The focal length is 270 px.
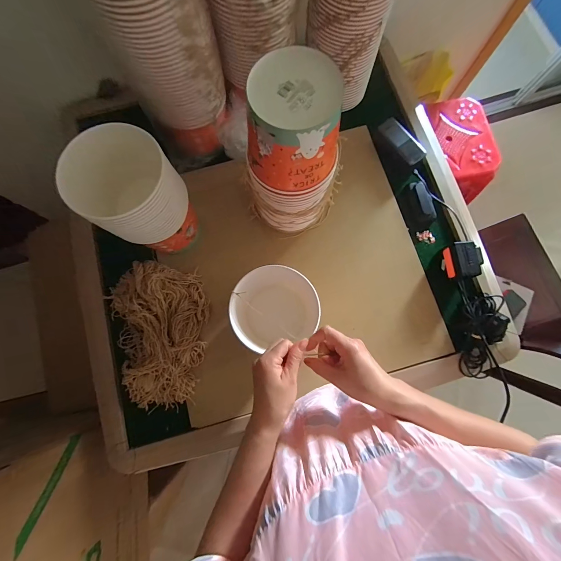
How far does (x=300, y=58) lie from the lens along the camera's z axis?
1.231 ft

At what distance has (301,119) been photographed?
364 mm

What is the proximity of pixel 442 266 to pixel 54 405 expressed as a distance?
3.919ft

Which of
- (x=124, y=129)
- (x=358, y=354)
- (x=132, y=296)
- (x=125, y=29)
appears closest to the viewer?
(x=358, y=354)

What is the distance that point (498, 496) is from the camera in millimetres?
222

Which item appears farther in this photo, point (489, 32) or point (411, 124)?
point (489, 32)

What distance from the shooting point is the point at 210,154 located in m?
0.673

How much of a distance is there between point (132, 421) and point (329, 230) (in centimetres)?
60.8

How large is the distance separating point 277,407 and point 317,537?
12.2 cm

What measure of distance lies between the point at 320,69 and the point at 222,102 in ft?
0.952

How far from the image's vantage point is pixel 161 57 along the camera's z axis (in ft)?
1.421

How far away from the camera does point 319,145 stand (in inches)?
15.24

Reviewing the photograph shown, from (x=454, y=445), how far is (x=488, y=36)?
1.479m

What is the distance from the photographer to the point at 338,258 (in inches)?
24.91

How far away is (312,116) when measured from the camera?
1.195 ft

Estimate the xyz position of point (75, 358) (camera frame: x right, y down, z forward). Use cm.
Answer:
(-72.8, 27.8, 97.4)

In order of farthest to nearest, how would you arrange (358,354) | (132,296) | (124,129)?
(132,296)
(124,129)
(358,354)

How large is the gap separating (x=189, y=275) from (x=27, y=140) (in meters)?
0.909

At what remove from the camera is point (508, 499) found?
0.717ft

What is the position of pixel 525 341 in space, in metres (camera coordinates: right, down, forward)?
(0.841, 0.211, 0.940)

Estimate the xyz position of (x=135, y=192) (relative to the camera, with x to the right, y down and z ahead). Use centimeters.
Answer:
(-28.8, -17.4, 54.2)

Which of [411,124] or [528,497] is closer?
[528,497]
